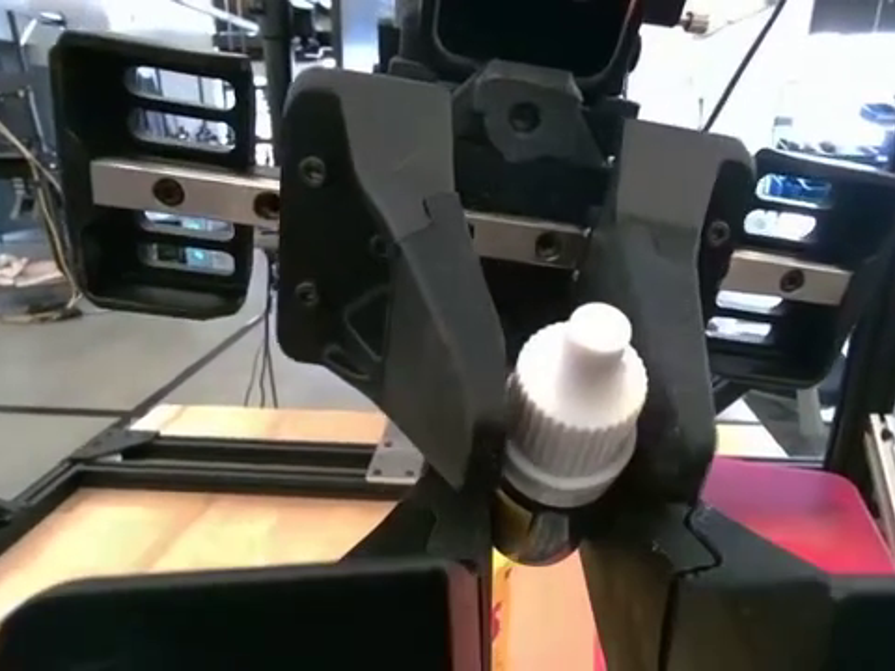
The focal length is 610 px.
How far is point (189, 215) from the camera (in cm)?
13.4
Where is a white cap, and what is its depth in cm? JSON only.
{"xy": [578, 379], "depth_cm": 7.4}
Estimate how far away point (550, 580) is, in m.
0.464
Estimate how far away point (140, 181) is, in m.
0.129
